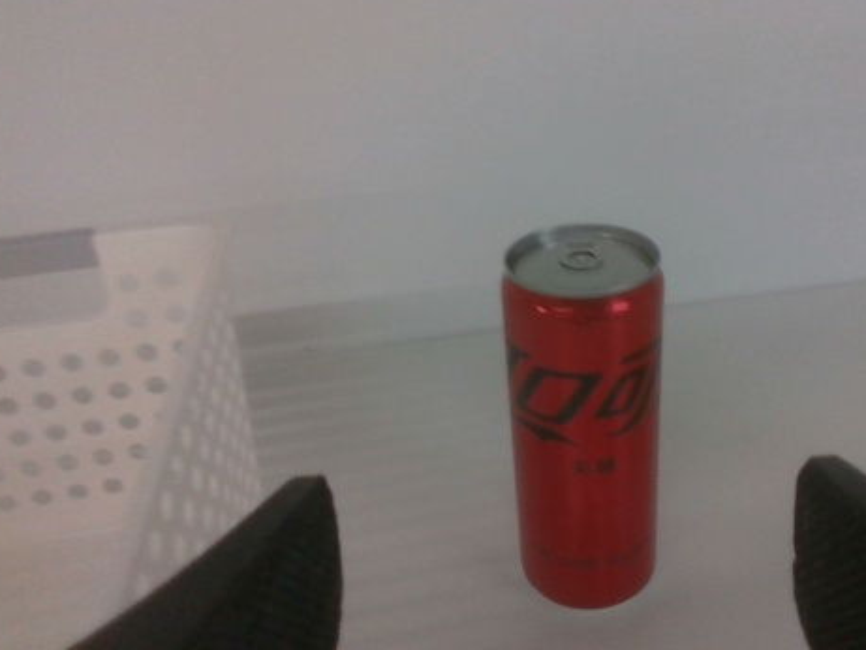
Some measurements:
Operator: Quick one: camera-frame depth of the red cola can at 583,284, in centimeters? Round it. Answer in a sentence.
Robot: The camera is separated from the red cola can at 583,284 by 28 cm.
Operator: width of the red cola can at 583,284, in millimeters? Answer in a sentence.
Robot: The width across the red cola can at 583,284 works out to 54 mm.
